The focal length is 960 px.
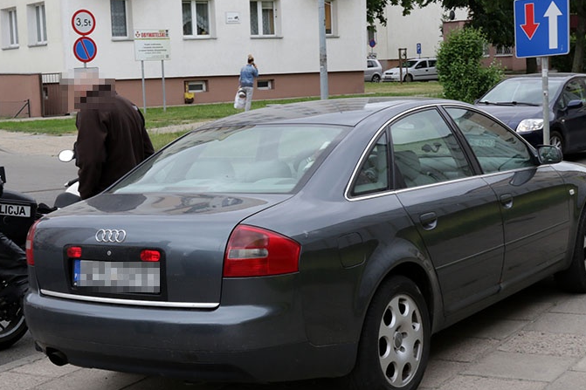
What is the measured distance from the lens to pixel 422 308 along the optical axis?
16.4 feet

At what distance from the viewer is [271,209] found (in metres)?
4.42

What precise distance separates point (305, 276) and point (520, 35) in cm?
699

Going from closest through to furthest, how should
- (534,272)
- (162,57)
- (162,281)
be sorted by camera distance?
(162,281), (534,272), (162,57)

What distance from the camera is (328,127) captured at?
5.26m

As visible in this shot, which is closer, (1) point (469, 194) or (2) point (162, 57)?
(1) point (469, 194)

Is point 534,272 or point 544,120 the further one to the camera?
point 544,120

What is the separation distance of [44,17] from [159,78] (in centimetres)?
460

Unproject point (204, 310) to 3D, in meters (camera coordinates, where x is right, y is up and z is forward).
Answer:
(-0.39, -0.51, 4.26)

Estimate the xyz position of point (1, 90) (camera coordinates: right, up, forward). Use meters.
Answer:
(-10.70, 3.85, 35.11)

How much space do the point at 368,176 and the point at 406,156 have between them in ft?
1.51

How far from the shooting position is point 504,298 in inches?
251

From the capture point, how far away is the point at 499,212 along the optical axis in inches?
230

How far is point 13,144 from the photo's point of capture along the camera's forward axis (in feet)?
78.3

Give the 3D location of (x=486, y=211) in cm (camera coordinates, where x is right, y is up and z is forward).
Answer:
(113, -10, 569)

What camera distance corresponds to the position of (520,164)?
640 centimetres

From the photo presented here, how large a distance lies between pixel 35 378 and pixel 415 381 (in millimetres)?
2234

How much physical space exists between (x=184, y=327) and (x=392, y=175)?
1.53 meters

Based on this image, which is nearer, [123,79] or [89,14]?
[89,14]

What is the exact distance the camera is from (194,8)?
118 feet

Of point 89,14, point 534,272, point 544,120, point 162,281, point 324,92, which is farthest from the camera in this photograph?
point 324,92

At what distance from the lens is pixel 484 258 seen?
5.64 metres

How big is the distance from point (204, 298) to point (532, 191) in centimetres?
283
